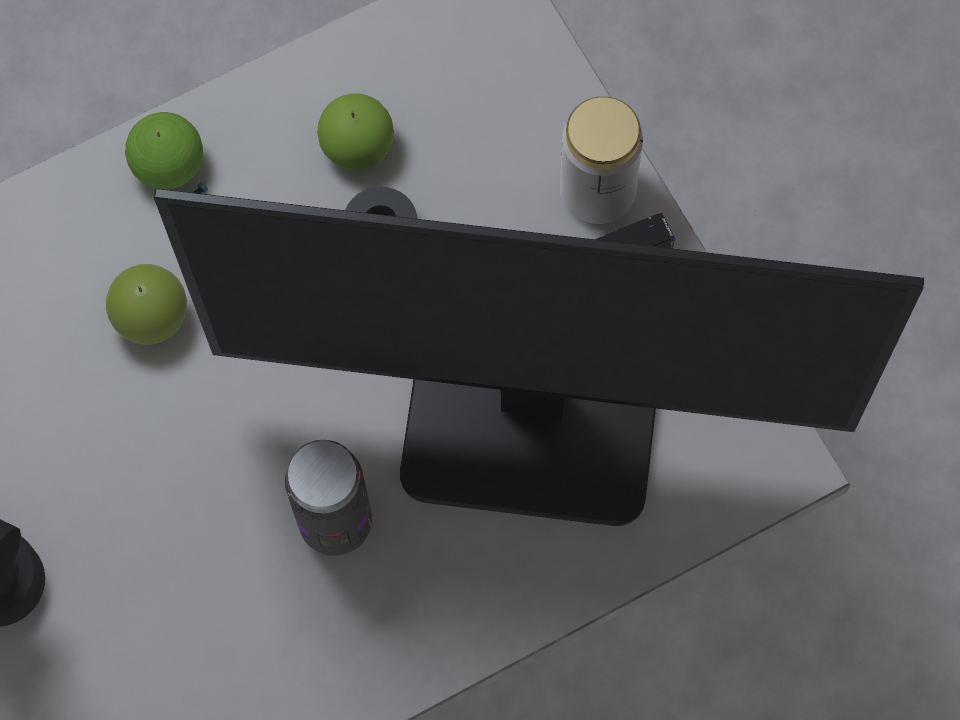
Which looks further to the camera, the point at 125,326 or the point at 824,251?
the point at 824,251

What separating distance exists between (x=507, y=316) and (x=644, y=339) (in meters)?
0.11

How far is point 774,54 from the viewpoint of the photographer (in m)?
2.96

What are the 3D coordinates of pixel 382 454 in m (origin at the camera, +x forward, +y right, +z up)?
(2.023, -0.087, -0.085)

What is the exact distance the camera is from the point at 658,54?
2958 millimetres

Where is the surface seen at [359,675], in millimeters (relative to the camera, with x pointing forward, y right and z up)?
(1958, -105, -274)

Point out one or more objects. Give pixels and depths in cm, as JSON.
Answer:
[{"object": "jar", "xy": [600, 160], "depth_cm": 196.7}]

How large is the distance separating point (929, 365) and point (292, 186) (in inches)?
40.54

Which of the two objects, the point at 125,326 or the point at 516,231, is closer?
the point at 516,231

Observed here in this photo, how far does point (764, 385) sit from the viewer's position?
1.83 meters

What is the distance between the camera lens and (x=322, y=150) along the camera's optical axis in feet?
6.86

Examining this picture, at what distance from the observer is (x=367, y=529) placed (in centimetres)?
197.9

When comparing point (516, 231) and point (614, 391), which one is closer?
point (516, 231)

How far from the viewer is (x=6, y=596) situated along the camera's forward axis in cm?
194.9

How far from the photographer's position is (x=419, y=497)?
2.00m

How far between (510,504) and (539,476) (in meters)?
0.04

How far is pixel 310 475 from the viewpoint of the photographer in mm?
1862

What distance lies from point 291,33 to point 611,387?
1229 mm
